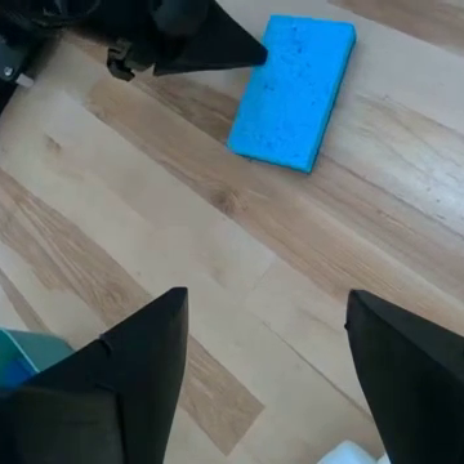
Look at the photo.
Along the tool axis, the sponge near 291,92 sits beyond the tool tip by 22 centimeters.
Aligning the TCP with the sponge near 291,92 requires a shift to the right.
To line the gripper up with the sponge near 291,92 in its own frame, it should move 3 centimeters to the right and 5 centimeters up.
